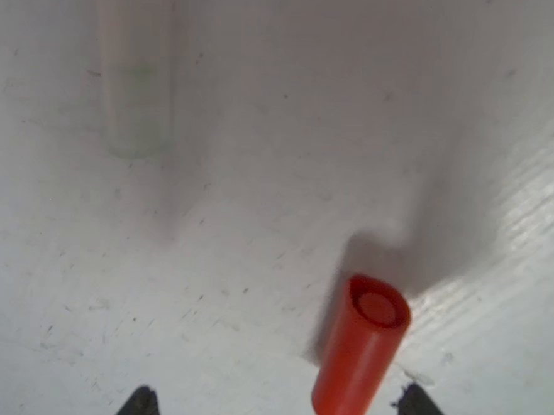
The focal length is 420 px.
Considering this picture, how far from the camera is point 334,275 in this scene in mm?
115

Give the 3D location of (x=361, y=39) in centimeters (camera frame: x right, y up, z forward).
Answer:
(1.8, 3.3, 8.5)

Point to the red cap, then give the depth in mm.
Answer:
[356,356], 108 mm

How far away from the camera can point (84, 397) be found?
0.587 feet

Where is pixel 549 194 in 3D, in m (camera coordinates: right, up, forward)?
(0.057, 0.003, 0.089)

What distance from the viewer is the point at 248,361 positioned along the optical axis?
0.14m

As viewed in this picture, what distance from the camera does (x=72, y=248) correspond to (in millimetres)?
140

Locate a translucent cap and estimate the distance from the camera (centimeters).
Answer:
[135, 68], 10.1 centimeters

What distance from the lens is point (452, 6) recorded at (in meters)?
0.08

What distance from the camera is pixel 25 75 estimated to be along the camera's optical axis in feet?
0.37

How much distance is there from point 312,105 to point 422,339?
6.6 cm

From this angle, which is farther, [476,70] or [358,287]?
[358,287]

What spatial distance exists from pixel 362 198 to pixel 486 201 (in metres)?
0.03

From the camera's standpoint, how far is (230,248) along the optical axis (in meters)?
0.12

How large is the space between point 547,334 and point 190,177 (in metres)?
0.10

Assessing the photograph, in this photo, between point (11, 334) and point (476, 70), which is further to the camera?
point (11, 334)

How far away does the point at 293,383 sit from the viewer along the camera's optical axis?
139 mm

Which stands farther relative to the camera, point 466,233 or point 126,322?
point 126,322
